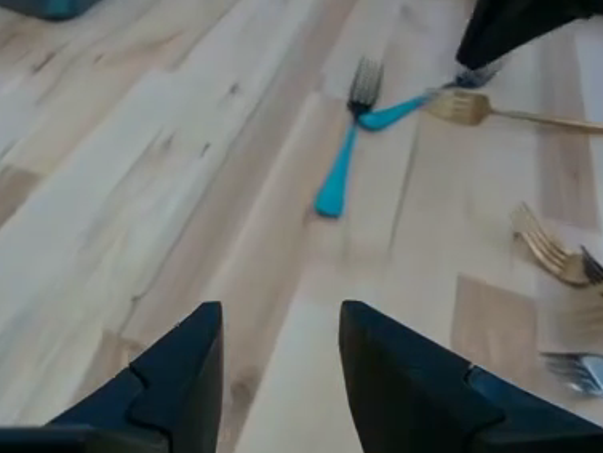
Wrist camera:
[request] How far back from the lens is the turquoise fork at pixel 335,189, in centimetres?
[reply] About 35.3 cm.
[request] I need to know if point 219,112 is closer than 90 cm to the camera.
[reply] Yep
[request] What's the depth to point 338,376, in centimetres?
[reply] Maybe 26.2 cm.
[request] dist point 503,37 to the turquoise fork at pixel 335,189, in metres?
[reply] The distance is about 0.165 m.
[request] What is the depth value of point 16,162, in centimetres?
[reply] Roughly 32.2 cm from the viewpoint.
